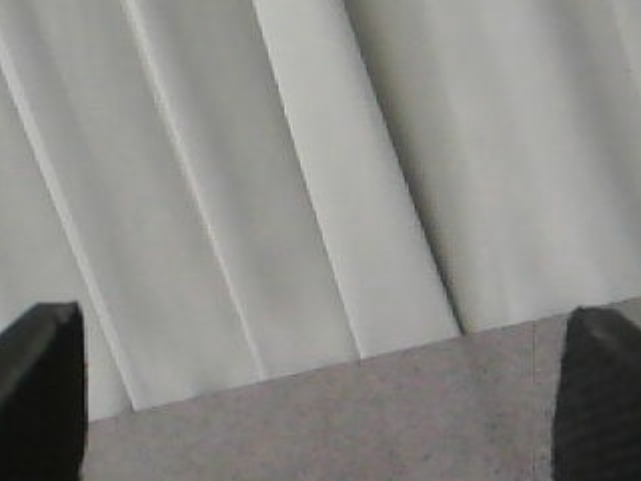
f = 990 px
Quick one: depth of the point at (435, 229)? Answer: roughly 861 millimeters
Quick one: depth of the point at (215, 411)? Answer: roughly 898 millimeters
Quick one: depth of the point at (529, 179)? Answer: roughly 828 millimeters
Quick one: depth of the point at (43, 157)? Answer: roughly 880 millimeters
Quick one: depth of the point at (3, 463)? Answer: roughly 94 millimeters
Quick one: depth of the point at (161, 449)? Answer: roughly 861 millimeters
